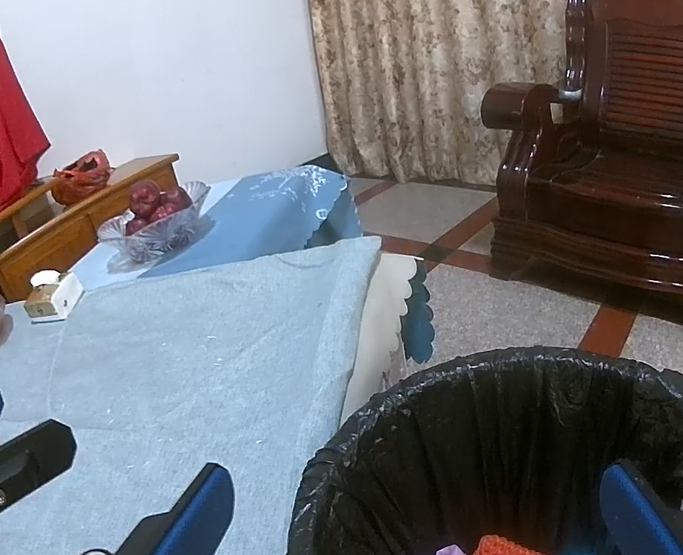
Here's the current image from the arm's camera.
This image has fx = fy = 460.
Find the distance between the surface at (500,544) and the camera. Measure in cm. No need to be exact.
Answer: 38 centimeters
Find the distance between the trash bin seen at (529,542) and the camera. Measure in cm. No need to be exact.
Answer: 39 centimeters
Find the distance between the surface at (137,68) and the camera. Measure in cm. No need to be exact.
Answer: 181 centimeters
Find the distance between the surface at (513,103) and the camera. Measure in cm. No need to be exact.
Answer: 117 centimeters
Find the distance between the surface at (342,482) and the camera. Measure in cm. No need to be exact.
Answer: 32 centimeters
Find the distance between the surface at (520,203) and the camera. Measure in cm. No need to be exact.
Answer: 128 centimeters
